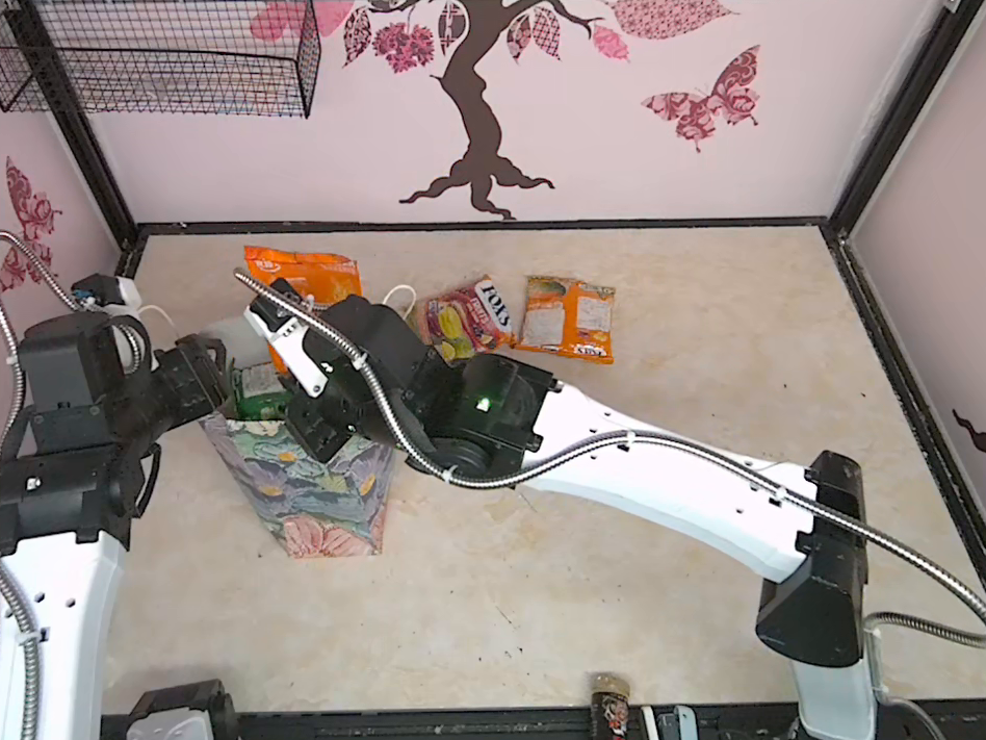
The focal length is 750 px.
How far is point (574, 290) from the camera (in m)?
1.115
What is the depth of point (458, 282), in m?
1.153
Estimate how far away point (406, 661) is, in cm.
82.0
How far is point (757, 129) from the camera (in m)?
1.170
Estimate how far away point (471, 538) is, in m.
0.904
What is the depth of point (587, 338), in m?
1.047
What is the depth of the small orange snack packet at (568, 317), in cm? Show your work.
Endpoints: (519, 310), (617, 324)
True span ~ 14.0 cm
Span in the image = sqrt((617 - 519)**2 + (324 - 310)**2) = 99 px
Depth = focal length * true span / span in the image = 750 * 14.0 / 99 = 106.1 cm
